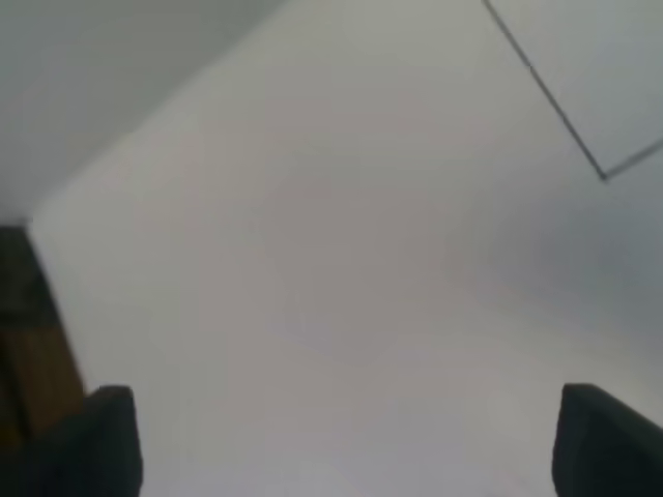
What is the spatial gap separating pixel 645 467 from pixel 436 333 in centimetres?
35.5

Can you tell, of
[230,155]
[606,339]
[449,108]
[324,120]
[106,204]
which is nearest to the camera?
[606,339]

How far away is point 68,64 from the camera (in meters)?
0.454

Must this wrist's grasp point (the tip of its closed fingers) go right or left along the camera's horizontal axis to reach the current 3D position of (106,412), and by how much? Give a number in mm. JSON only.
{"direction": "left", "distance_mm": 42}

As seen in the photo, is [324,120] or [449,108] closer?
[449,108]

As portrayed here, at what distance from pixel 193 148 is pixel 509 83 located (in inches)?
10.68

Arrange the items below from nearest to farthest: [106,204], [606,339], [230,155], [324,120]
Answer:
[606,339]
[324,120]
[230,155]
[106,204]

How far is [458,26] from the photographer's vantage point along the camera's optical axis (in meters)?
0.438

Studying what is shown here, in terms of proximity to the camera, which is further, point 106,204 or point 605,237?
point 106,204

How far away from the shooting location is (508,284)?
422mm

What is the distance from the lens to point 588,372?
0.398 metres

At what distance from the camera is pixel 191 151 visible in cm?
54.9

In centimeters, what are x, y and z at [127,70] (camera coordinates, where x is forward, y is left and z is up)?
(49.1, 16.2, 14.1)

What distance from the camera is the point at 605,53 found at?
397mm

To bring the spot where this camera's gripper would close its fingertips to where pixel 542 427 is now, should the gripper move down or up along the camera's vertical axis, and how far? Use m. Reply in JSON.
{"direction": "down", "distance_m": 0.083}

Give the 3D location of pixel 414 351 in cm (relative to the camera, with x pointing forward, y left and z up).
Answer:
(45.1, -5.6, -7.1)

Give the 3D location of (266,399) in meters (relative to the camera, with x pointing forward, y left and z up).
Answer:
(0.510, 0.057, -0.119)

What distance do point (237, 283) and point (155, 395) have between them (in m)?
0.134

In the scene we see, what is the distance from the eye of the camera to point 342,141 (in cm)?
48.0

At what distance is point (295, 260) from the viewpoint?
500mm

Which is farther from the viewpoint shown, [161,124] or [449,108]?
[161,124]

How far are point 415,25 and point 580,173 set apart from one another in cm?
15.7

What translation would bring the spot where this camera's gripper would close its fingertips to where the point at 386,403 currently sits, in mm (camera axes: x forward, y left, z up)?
(336, -33, -80)

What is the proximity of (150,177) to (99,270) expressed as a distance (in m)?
0.106

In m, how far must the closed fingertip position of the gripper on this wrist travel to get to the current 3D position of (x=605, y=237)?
0.320

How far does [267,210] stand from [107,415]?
0.413m

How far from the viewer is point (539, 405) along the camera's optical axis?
16.16 inches
